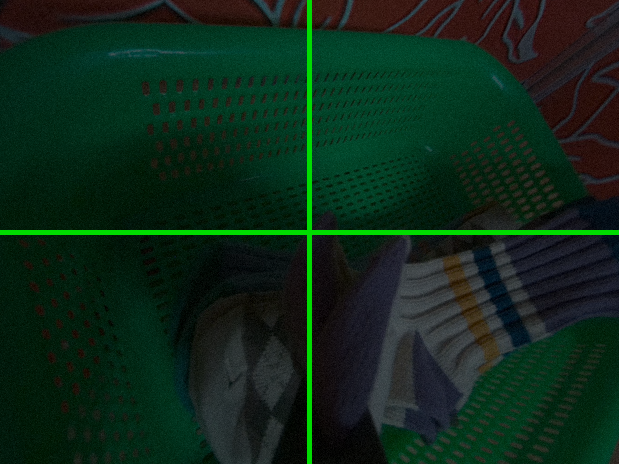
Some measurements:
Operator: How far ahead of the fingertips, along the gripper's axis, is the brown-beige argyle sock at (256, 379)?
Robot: approximately 42 mm
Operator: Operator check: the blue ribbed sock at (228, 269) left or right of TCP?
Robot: left
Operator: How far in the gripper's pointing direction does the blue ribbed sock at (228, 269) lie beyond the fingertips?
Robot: approximately 92 mm
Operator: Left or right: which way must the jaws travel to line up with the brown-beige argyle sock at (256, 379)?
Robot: left
